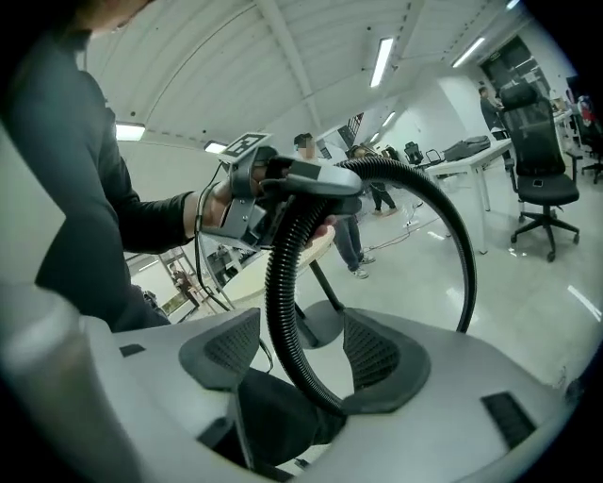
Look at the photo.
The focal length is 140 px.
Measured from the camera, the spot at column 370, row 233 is 2.42 meters away.
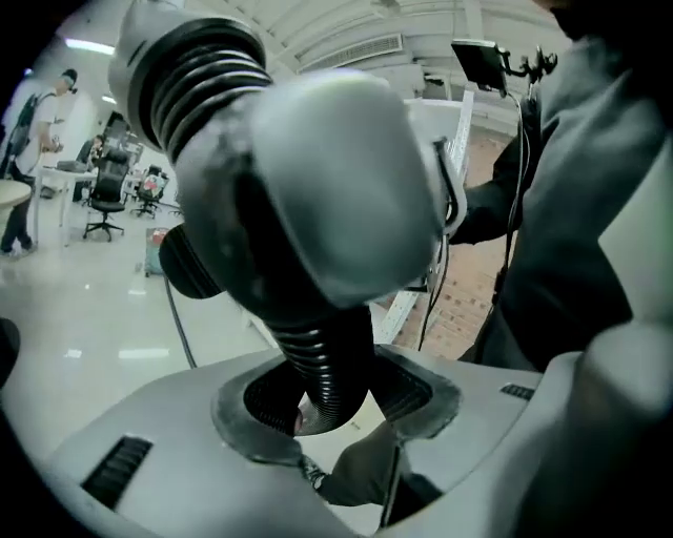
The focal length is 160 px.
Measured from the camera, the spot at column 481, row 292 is 0.95 meters away.
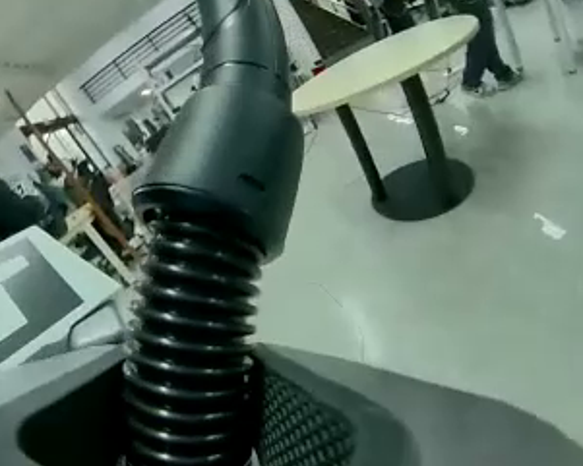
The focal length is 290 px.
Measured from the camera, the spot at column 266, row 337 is 1.34 meters away.
